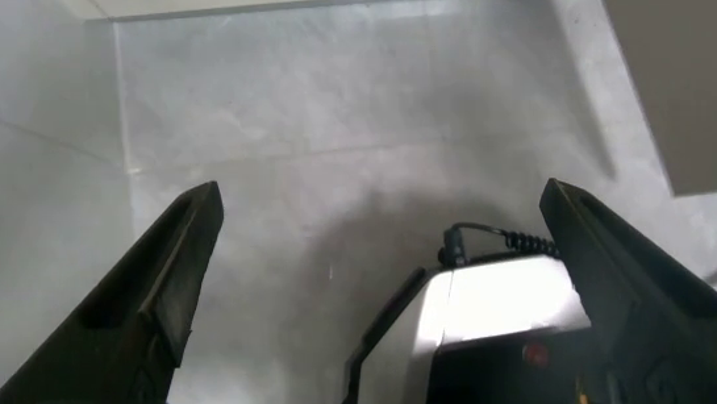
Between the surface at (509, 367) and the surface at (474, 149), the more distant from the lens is the surface at (474, 149).
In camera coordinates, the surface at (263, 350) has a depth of 74 centimeters.
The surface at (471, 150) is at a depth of 80 centimeters.
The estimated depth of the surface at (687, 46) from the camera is 60 centimeters.
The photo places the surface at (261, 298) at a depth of 75 centimeters.
